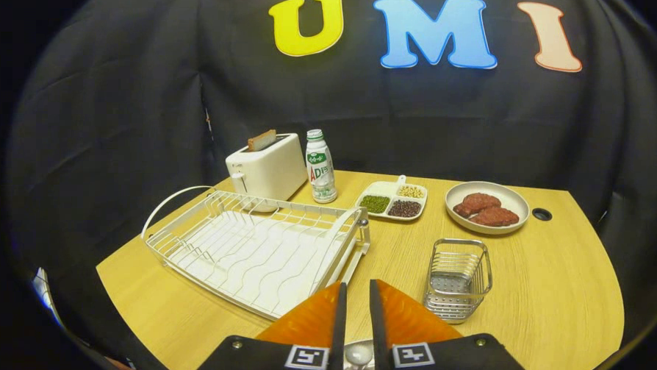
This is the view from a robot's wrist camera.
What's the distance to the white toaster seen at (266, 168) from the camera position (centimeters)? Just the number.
53.2
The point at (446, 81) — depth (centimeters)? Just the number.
56.8
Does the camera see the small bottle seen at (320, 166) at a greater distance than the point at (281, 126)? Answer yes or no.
No.
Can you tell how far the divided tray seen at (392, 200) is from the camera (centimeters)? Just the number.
54.5
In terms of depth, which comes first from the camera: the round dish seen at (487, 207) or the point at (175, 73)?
round dish seen at (487, 207)
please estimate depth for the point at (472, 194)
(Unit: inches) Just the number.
20.0
